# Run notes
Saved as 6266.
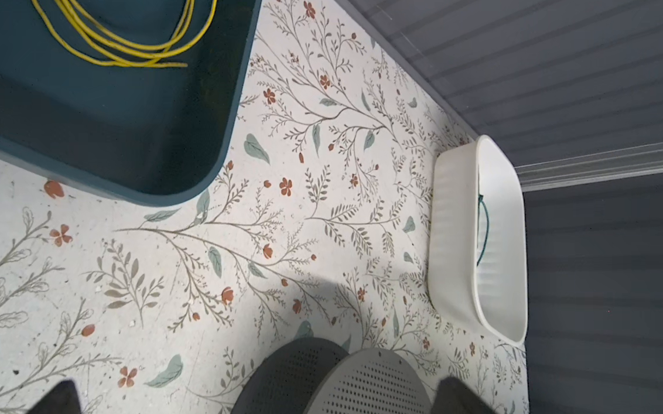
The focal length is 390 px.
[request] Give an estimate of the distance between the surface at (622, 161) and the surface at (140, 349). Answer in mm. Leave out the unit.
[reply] 871
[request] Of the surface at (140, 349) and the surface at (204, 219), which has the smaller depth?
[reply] surface at (140, 349)
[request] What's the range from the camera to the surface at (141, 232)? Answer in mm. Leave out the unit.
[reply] 250
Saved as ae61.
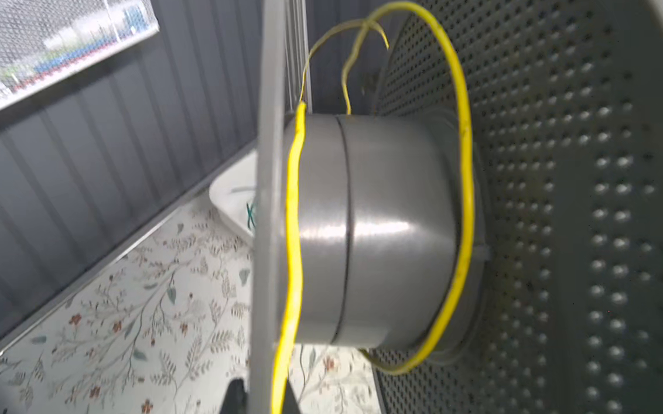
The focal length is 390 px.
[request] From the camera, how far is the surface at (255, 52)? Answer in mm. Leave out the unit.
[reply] 799
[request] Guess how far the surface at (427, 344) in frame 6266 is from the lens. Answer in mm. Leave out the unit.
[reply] 525
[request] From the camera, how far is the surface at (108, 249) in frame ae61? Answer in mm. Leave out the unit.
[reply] 682
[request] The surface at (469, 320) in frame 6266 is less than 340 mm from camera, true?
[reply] Nope
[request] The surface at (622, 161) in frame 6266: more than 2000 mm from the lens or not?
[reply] Nope
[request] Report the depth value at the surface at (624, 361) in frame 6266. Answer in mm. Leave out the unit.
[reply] 753
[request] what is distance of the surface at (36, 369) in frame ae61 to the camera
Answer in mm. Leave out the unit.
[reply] 520
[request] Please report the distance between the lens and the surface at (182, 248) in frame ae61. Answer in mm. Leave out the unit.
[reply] 668
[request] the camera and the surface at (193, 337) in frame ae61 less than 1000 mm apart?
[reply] Yep
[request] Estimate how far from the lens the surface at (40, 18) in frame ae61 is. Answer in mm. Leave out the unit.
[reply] 345
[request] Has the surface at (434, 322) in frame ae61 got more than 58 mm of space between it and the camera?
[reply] Yep
